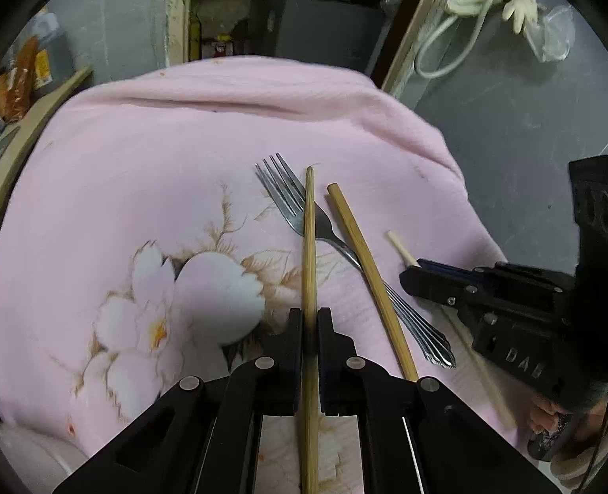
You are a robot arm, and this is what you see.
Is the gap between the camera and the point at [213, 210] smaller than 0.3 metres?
yes
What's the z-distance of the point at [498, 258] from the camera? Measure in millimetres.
171 millimetres
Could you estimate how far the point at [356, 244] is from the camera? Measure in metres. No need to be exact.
0.14 metres
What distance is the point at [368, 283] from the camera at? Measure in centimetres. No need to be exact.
14 centimetres
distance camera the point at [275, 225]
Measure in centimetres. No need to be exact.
15 centimetres
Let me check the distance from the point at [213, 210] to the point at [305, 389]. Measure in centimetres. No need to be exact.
11 centimetres
